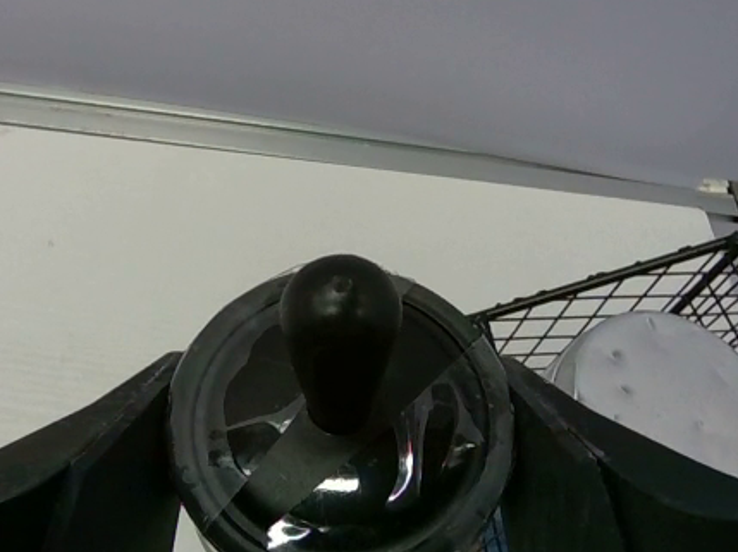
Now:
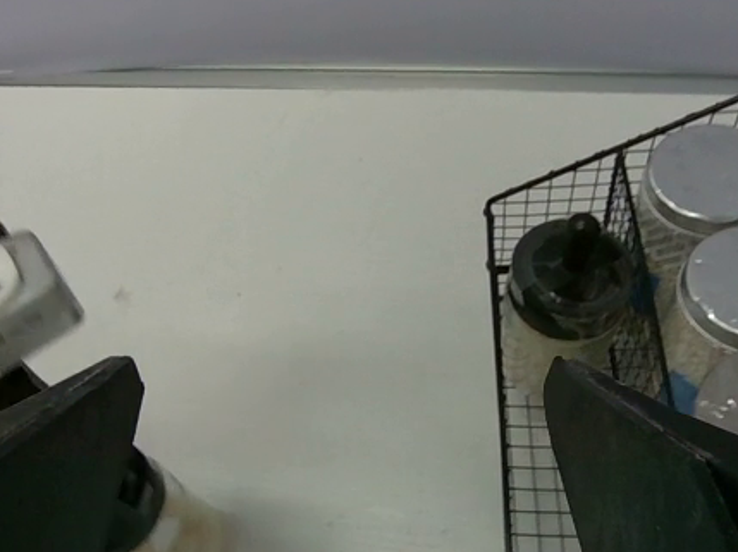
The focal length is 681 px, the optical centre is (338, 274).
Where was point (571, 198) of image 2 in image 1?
hidden
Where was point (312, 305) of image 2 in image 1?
out of view
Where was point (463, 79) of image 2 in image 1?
[208, 132]
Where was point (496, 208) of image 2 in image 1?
hidden
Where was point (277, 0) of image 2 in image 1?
out of view
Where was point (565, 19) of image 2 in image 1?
[345, 70]
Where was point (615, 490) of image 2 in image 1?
on the gripper
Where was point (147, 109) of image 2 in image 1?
out of view
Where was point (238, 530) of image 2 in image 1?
out of view
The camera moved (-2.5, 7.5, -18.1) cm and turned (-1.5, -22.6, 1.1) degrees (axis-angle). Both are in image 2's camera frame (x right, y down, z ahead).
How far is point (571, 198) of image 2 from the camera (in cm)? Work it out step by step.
Match in image 1: hidden, so can't triangulate
Depth ≈ 53.7 cm
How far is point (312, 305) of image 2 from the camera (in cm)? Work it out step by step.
Match in image 1: out of view, so can't triangulate
Depth ≈ 53.7 cm
